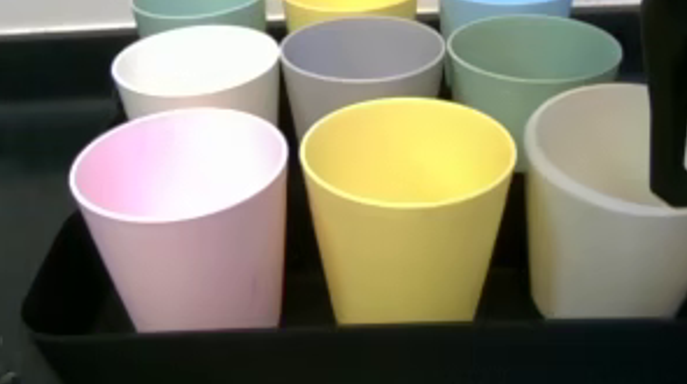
Trimming one side off the image so that the part of the black tray seen at <508, 354> is cut out, which side goes, the right or left?
right
If the camera image is displayed rotated a half-turn, which side, left or right, would the yellow cup seen at <404, 157> be on relative to the pink cup seen at <182, 173>?
left
Someone named the side of the pink cup seen at <182, 173> that the yellow cup seen at <404, 157> is on and got it wrong. Which side did they name, right or left?
left
If your eyes travel down the frame, which of the yellow cup seen at <404, 157> or the white cup seen at <192, 66> is the final one they meet?
the yellow cup
If the photo is trimmed a little at a time from the bottom, which of the yellow cup seen at <404, 157> or the white cup seen at <192, 66> gets cut off first?
the yellow cup
